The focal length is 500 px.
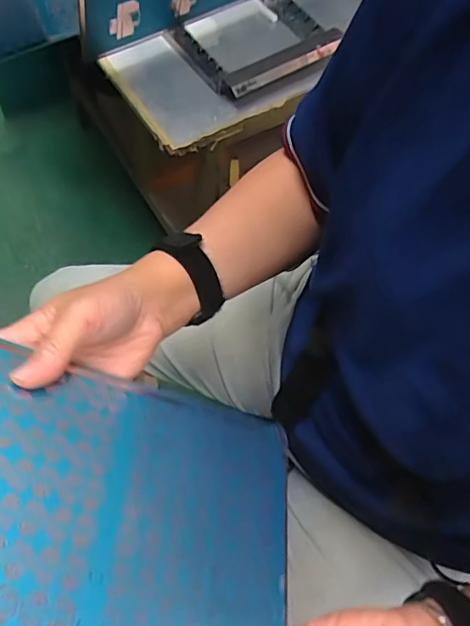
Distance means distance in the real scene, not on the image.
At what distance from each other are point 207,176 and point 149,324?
802mm

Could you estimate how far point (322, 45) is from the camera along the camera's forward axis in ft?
2.292

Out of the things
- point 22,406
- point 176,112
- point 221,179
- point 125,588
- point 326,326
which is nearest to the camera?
point 125,588

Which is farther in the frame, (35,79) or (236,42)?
(35,79)

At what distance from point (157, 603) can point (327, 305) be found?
210 mm

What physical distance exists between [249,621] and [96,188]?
115.5 centimetres

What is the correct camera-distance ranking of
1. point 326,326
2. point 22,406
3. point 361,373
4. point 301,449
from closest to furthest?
point 22,406, point 361,373, point 326,326, point 301,449

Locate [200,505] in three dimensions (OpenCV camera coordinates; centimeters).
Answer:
(-2.0, 11.0, 28.3)

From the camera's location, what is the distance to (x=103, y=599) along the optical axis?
23.6 centimetres

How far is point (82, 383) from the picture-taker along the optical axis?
0.303 meters

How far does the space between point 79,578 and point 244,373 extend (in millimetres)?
377

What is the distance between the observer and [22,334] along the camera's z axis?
30.6cm

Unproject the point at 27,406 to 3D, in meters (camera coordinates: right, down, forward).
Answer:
(-0.117, 0.053, 0.279)

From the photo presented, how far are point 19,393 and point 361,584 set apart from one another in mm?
360

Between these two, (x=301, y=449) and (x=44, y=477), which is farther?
(x=301, y=449)

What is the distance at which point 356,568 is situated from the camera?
0.468 meters

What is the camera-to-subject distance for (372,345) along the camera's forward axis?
30.2cm

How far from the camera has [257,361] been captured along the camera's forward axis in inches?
23.16

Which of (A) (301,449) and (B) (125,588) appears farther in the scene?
(A) (301,449)

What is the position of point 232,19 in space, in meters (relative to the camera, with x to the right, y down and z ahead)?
(-0.004, -0.421, 0.740)

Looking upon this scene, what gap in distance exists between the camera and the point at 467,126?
22.9cm

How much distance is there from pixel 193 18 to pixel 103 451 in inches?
25.10

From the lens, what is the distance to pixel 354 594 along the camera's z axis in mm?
453
